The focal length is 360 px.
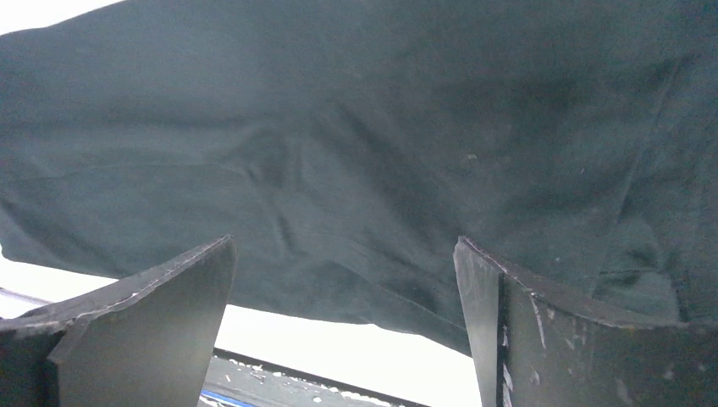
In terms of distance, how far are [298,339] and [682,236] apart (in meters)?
0.26

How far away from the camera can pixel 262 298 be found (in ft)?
0.97

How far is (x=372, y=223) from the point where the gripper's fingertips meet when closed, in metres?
0.08

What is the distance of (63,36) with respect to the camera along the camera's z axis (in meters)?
0.25

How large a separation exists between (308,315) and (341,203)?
4.20 inches

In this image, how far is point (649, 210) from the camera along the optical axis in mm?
166

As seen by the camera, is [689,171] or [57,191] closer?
[689,171]

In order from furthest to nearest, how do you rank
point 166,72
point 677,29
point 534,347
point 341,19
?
point 166,72 → point 341,19 → point 677,29 → point 534,347

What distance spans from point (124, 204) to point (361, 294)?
218mm

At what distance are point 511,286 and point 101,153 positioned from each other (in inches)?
12.65

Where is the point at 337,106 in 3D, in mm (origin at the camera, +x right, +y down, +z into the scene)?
(-10, -52, 200)

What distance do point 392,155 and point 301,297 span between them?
0.14m

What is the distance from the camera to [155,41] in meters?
0.23

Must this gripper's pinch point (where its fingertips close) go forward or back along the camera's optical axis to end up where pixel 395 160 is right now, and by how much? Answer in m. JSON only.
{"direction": "forward", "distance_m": 0.052}

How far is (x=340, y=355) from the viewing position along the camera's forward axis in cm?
29.0

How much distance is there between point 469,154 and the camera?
185 millimetres

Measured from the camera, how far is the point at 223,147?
0.24 m

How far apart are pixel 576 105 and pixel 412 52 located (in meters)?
0.08

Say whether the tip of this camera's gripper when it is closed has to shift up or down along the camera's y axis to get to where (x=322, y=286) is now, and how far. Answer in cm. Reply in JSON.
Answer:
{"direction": "down", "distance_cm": 4.3}

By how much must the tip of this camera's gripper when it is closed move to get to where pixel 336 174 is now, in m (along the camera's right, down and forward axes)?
(-0.005, -0.034, 0.070)

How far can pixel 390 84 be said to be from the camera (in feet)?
0.61

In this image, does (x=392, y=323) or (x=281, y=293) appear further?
(x=281, y=293)

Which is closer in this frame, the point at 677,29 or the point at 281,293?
the point at 677,29

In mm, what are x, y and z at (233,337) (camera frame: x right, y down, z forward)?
(-113, 125, 334)

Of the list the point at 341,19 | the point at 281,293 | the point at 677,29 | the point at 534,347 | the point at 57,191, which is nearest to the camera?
the point at 534,347

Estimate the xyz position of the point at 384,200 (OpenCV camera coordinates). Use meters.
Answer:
(0.017, -0.001, 0.215)

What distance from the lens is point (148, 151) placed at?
0.27m
